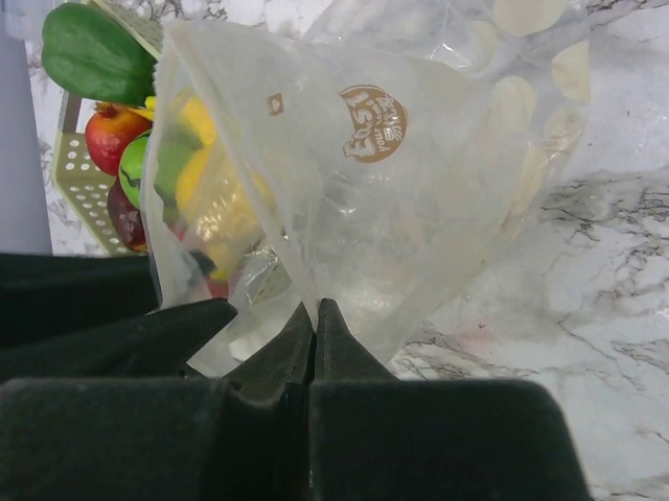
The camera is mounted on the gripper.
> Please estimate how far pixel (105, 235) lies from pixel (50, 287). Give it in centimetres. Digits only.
34
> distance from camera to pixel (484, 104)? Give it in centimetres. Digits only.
27
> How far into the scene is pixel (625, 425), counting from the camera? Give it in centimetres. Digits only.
26
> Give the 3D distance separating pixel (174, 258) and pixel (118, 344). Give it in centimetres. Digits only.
4
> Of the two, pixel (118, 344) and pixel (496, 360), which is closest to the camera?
pixel (118, 344)
